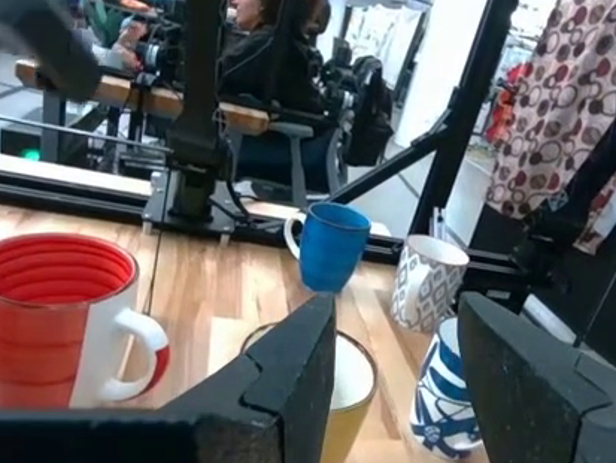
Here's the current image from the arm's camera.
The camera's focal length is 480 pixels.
Tell me whether the red mug at x=48, y=317 is closer to the camera than point x=406, y=85. Answer: Yes.
Distance from camera: which is greater, point x=303, y=315 or point x=222, y=157? Answer: Point x=222, y=157.
What depth would a depth sensor at the camera report for point x=348, y=398? Answer: 296 millimeters.
Let me check the distance from the red mug at x=48, y=317 to point x=406, y=85. Answer: 4634 millimeters.
distance from point x=601, y=220 to point x=202, y=188? Answer: 2198 millimeters.
Estimate the camera's range to point x=513, y=60. Answer: 3690 millimeters.
How far away does point x=601, y=220 sit from the point where this was shot? Answer: 2223 millimeters.
i need the depth for point x=202, y=188 Answer: 707 millimeters.
